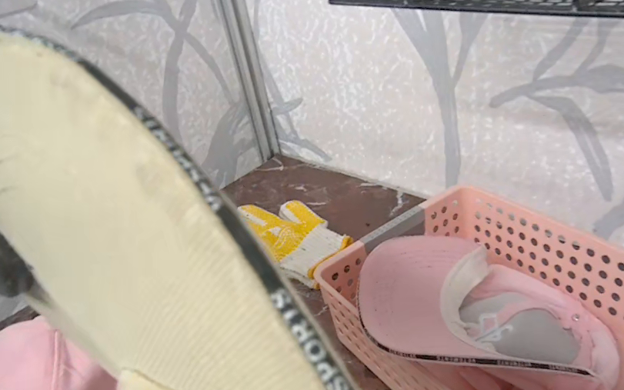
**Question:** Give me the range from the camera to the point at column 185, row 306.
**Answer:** 8.4 cm.

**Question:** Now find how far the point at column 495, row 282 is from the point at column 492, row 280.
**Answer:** 0.4 cm.

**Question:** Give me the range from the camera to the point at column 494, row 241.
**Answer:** 55.6 cm.

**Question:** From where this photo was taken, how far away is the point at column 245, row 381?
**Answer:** 7.8 cm.

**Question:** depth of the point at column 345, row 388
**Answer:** 6.6 cm.

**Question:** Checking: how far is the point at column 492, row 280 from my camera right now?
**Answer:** 50.7 cm.

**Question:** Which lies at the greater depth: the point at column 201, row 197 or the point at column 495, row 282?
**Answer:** The point at column 495, row 282.

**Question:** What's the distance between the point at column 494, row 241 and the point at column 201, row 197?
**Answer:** 52.6 cm.

